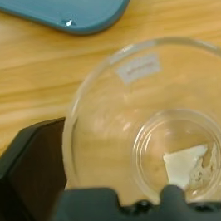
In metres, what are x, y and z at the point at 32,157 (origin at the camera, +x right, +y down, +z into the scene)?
(-0.026, 0.016, 0.092)

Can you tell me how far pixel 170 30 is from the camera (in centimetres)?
18.0

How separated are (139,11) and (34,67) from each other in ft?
0.292

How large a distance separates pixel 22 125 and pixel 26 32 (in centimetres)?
7.3

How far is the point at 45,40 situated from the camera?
21.0 cm

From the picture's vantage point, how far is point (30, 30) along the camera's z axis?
217mm

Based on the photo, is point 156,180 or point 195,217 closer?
point 195,217

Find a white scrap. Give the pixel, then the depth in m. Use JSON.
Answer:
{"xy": [184, 165], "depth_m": 0.150}

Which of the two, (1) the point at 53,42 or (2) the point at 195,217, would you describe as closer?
(2) the point at 195,217

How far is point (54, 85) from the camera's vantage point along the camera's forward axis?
198mm

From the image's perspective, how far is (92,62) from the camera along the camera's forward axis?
0.633 feet

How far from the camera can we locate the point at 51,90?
19.7 cm

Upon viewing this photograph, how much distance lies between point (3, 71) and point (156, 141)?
0.131m

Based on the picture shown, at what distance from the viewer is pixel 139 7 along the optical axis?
0.193 meters

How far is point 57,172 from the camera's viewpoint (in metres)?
0.105

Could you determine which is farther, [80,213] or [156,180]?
[156,180]

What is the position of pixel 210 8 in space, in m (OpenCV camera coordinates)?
(0.072, -0.074, 0.175)
